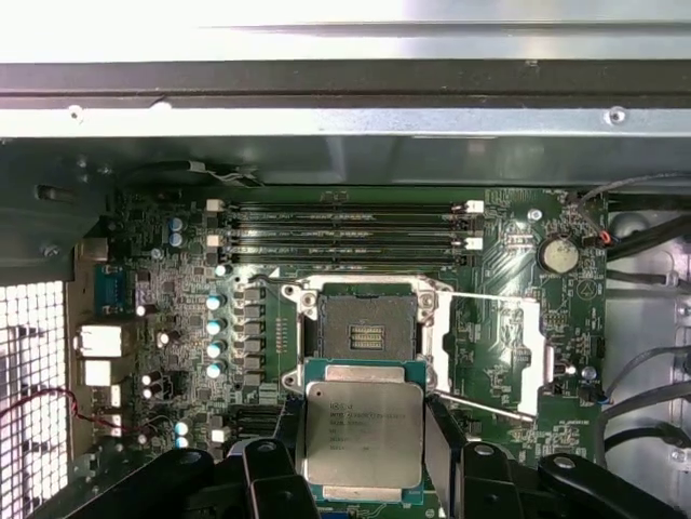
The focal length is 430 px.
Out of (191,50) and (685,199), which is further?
(685,199)

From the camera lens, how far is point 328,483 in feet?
0.50

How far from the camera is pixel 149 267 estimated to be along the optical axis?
0.872ft

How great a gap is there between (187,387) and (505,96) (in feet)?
0.80

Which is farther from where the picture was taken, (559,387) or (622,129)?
(559,387)

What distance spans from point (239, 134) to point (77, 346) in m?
0.19

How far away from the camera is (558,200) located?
0.25 meters

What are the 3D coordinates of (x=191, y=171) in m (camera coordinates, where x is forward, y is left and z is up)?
(0.225, 0.080, 0.051)

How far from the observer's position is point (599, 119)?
4.17 inches

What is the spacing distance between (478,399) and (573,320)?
75mm

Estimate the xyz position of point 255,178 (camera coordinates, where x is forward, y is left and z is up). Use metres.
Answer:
(0.255, 0.052, 0.053)

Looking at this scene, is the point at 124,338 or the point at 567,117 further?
the point at 124,338

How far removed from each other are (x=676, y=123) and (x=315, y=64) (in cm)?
9.1

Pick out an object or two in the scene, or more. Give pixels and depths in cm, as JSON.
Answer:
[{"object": "cpu", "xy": [362, 434], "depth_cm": 15.2}, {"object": "open socket", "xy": [366, 330], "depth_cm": 25.9}]

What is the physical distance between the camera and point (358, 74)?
10.6 centimetres

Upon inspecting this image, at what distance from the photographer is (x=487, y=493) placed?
87 mm

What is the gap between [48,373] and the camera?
8.59 inches

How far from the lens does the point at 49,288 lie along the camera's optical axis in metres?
0.22
